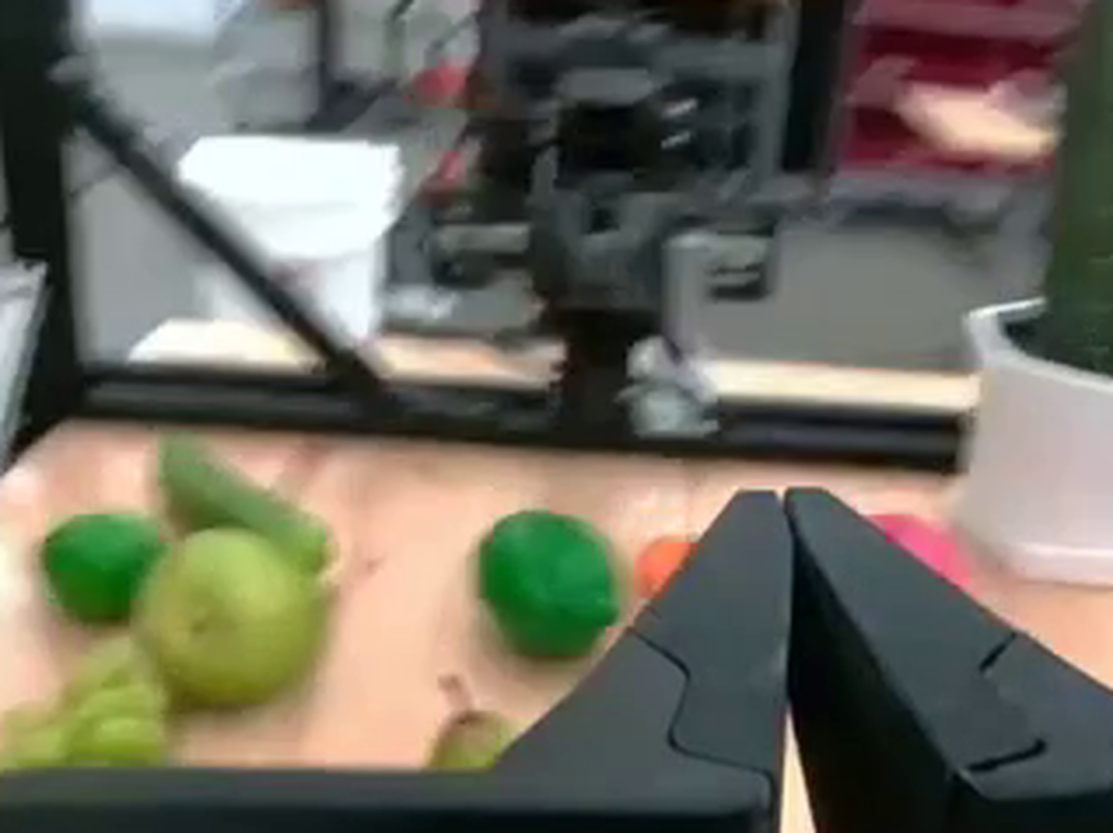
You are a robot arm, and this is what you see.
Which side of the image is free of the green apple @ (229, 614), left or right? Right.
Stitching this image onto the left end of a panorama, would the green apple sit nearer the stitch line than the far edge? No.
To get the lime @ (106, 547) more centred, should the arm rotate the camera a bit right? No.
